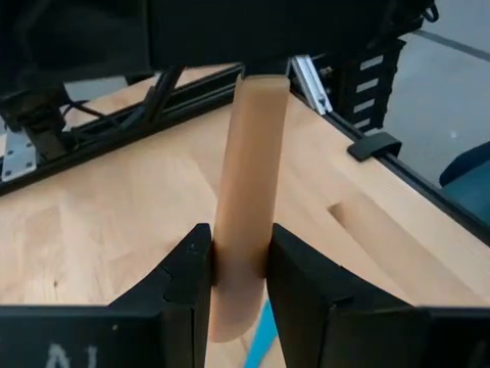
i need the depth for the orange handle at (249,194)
Somewhere near 8.7cm.
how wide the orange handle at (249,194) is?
I'd put it at 1.5cm.
